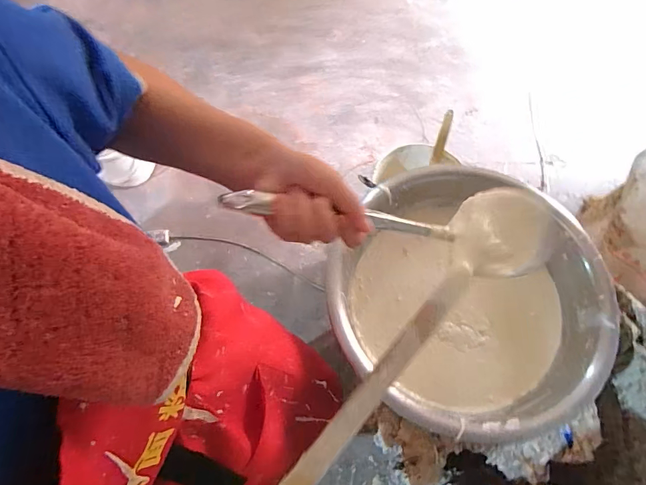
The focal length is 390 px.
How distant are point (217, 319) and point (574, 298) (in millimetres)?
677

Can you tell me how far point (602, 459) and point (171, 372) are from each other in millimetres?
1065

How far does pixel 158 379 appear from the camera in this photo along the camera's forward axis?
0.23 metres

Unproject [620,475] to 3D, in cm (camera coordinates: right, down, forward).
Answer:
(65.8, 51.3, 81.7)

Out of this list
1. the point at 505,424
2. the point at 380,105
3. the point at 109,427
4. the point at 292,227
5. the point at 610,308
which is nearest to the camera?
the point at 109,427

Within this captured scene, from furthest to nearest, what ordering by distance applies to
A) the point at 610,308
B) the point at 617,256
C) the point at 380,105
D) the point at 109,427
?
the point at 380,105
the point at 617,256
the point at 610,308
the point at 109,427

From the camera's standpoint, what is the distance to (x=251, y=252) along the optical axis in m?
1.59

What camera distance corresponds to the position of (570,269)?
0.75 m

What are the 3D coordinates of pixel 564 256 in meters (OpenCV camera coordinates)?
(0.480, 0.029, 0.754)

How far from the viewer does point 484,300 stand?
2.470 feet

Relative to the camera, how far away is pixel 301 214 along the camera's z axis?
1.068ft

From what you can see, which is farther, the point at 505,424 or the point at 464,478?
the point at 464,478

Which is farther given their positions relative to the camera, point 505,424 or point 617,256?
point 617,256

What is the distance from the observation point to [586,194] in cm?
164.8

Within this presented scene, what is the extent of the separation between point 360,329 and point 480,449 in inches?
12.54

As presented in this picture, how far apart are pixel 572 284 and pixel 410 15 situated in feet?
6.51

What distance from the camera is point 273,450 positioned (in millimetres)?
574

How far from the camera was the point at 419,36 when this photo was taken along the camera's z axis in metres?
2.22

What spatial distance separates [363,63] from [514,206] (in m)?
1.89

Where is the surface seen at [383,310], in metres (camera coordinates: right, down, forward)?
(0.123, 0.137, 0.780)

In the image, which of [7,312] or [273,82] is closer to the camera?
[7,312]

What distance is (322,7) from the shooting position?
231.9cm

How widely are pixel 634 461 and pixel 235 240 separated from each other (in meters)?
1.39
